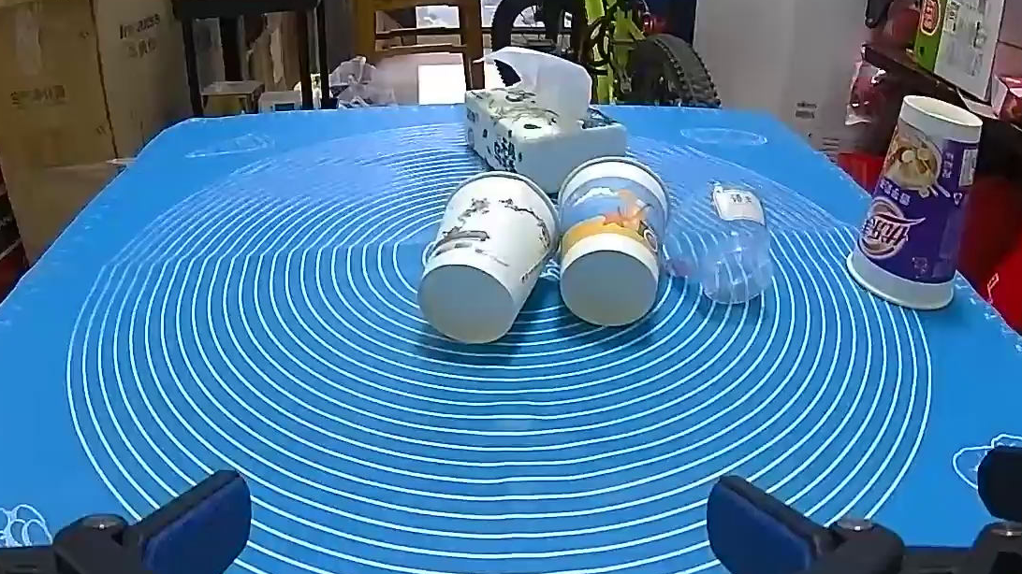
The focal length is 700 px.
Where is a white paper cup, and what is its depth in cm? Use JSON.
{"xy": [483, 265], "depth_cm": 33.5}
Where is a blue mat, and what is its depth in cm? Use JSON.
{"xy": [389, 452], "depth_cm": 29.7}
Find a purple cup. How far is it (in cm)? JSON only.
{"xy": [918, 204], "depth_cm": 36.7}
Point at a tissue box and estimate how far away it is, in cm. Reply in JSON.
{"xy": [544, 129], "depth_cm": 49.9}
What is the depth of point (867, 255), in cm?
41.0
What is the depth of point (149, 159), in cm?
61.2
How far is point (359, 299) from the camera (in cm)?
40.2
